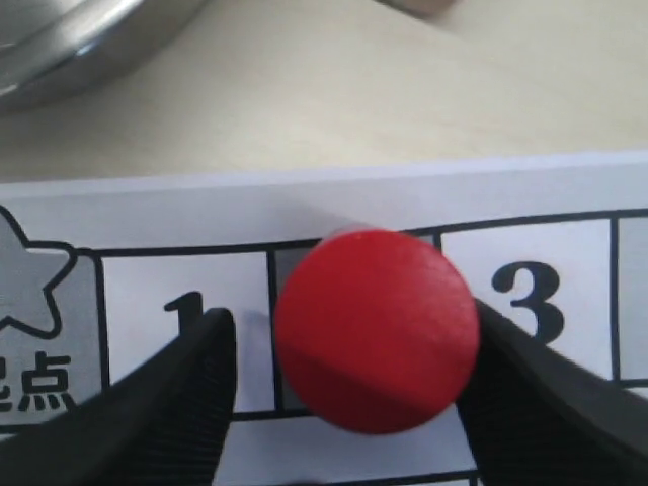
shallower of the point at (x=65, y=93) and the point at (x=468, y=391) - The point at (x=468, y=391).
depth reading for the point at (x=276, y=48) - 13.9 cm.
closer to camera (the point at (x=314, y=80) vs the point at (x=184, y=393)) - The point at (x=184, y=393).
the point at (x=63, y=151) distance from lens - 14.0 cm.
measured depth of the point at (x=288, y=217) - 13.9 cm.
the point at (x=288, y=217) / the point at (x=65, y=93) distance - 6.9 cm.
